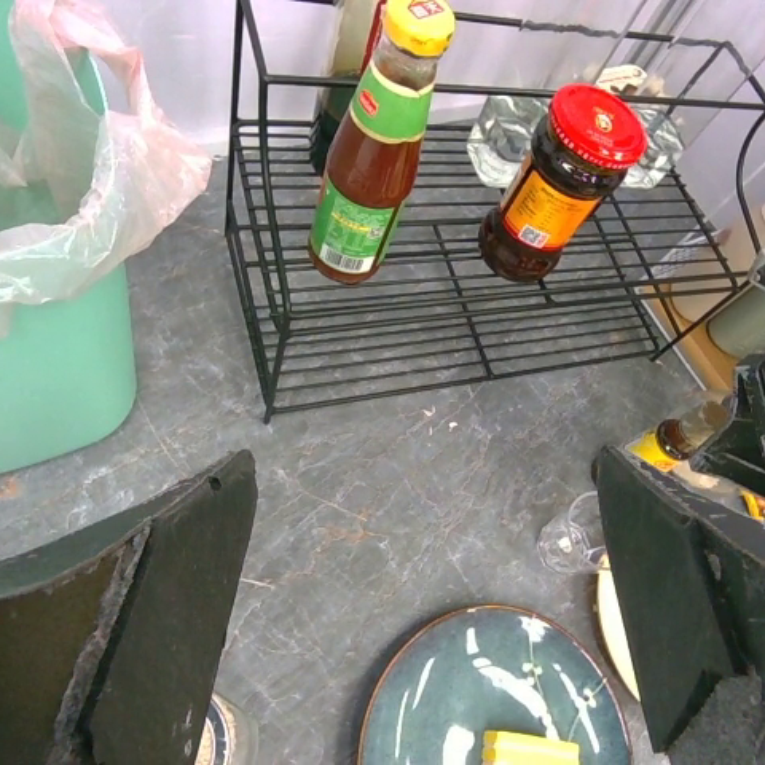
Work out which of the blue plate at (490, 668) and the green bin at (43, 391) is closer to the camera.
The green bin
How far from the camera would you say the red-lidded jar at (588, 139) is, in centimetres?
Around 37.3 centimetres
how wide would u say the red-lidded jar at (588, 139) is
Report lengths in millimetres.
Around 56 millimetres
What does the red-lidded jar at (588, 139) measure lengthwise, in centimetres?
Around 14.2 centimetres
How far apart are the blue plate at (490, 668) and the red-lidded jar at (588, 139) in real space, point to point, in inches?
Around 15.2 inches
